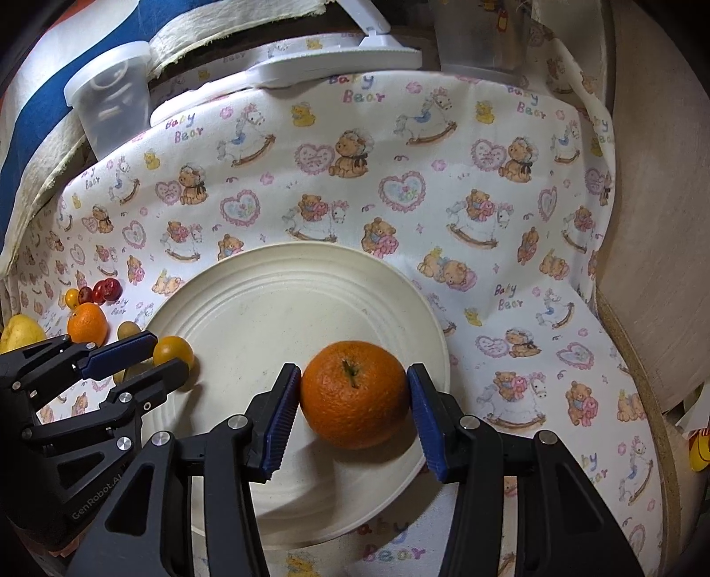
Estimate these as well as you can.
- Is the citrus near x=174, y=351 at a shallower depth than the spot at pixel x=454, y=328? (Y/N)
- Y
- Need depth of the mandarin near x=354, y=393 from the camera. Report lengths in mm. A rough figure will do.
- 96 mm
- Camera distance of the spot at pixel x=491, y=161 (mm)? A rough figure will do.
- 169 mm
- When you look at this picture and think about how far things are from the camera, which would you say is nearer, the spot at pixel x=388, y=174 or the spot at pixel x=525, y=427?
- The spot at pixel x=525, y=427
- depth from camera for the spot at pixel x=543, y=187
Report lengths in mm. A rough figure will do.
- 169 mm
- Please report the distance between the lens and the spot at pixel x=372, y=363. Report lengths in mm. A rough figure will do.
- 104 mm
